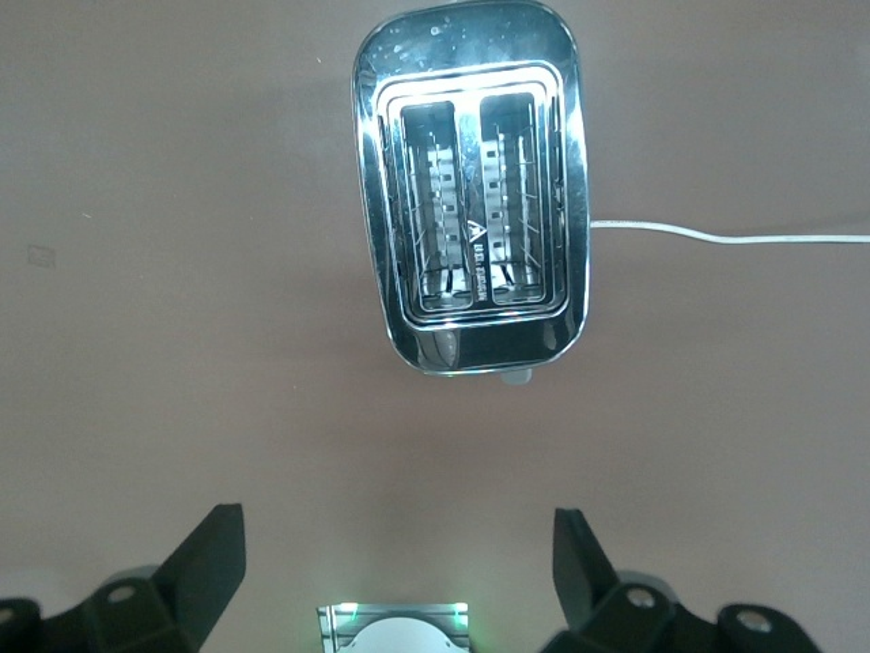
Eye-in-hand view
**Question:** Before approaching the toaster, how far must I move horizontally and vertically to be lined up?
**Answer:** 3.8cm right, then 13.2cm up

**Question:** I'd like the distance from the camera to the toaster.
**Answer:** 37.5cm

